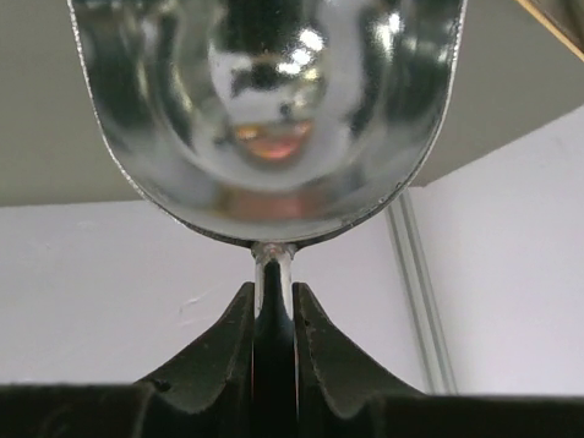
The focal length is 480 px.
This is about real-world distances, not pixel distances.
Operator: Report the point-to-point distance between pixel (x=583, y=278) and pixel (x=538, y=201).
Robot: 97 mm
Operator: In this picture, how far from the camera is pixel (x=583, y=278)?
Robot: 500 mm
Operator: Give the depth of pixel (x=501, y=218) relative to the camera.
Robot: 587 mm
Operator: Find out if pixel (x=55, y=12) is farther than 110 mm from the camera
(Y/N)
Robot: Y
Operator: What's the z-distance of pixel (x=538, y=201) from the camera?
Robot: 543 mm
Operator: Which of pixel (x=534, y=43) and pixel (x=227, y=273) is at the front, depth-wise?
Robot: pixel (x=534, y=43)
Operator: What's the camera depth reading for pixel (x=272, y=359)?
Robot: 90 mm
